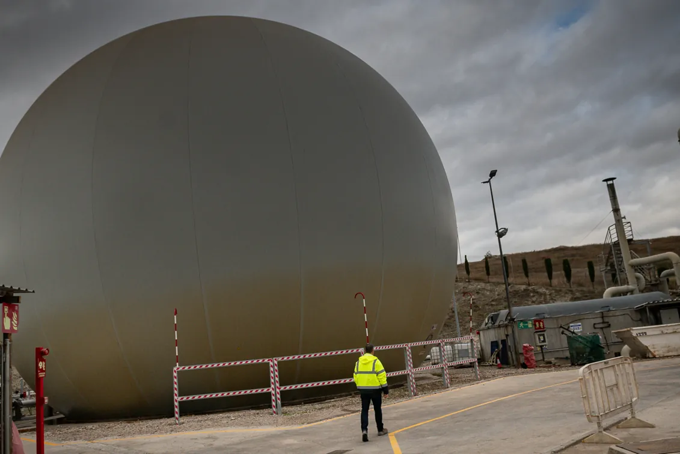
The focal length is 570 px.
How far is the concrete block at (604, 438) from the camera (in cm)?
535.9
